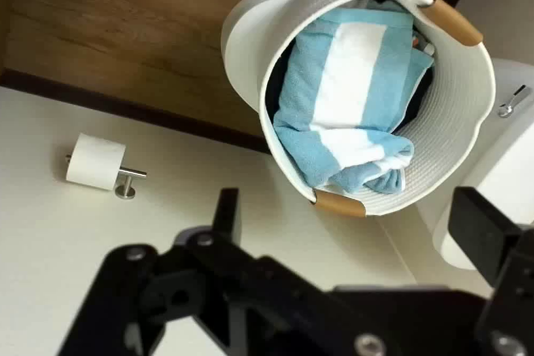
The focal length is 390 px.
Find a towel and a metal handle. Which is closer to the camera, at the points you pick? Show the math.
Towel: at (357, 67), depth: about 70.0 cm
Metal handle: at (126, 192), depth: about 101.0 cm
Depths: 70.0 < 101.0
Closer: towel
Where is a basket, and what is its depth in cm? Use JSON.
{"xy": [461, 49], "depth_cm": 66.6}
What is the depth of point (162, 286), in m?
0.110
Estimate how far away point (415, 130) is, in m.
0.857
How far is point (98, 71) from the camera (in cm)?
133.4
